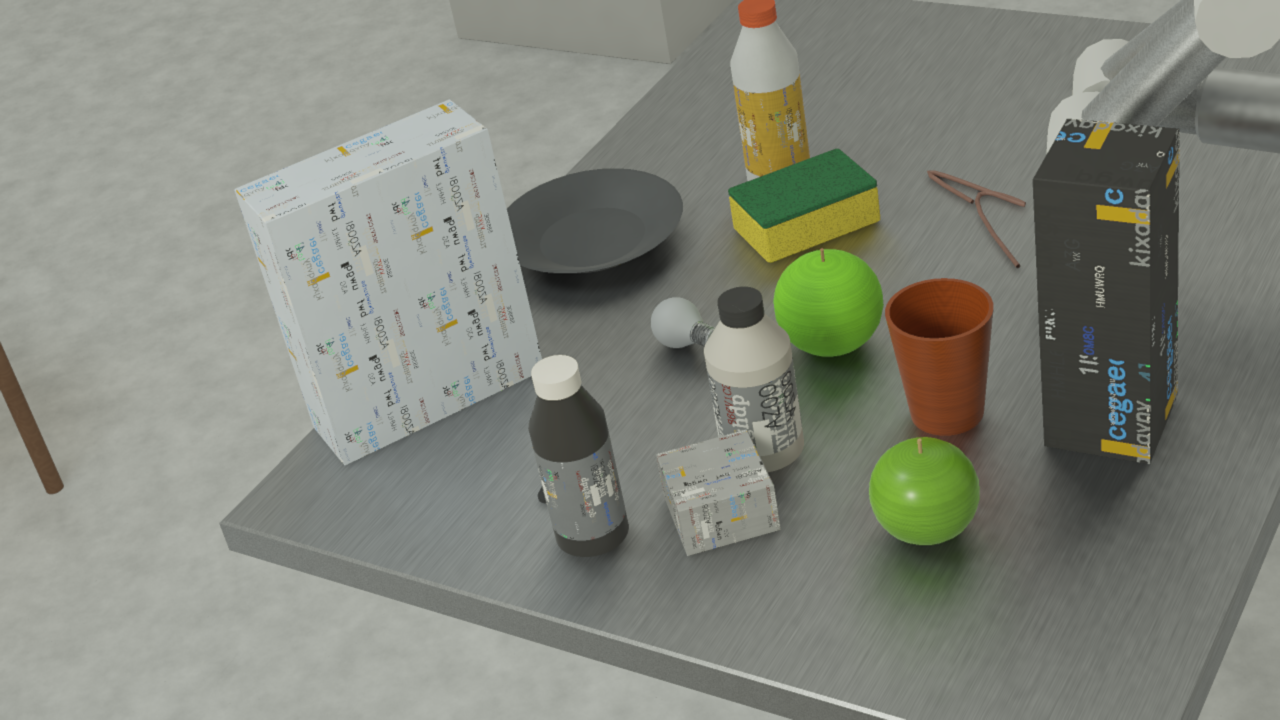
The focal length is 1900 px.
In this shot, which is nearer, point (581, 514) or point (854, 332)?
point (581, 514)

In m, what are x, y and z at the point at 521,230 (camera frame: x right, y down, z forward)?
(-0.099, -0.108, 1.590)

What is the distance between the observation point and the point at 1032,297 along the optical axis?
1422 mm

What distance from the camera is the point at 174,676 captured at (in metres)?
2.526

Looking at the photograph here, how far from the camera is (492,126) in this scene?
361.0cm

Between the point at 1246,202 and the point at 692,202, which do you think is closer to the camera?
the point at 1246,202

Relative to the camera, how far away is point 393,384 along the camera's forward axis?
1.379 meters

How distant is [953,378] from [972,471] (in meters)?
0.090

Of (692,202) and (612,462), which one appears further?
(692,202)

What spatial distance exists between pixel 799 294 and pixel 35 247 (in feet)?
8.156

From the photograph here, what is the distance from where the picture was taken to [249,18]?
4.187 metres

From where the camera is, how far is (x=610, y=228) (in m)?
1.586

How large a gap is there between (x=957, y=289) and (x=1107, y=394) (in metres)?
0.131

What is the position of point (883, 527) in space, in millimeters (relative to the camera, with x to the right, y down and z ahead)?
(156, 107, 1215)

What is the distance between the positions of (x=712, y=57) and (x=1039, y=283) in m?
0.678

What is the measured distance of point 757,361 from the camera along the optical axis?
1257mm

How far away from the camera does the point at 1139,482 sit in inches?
48.83
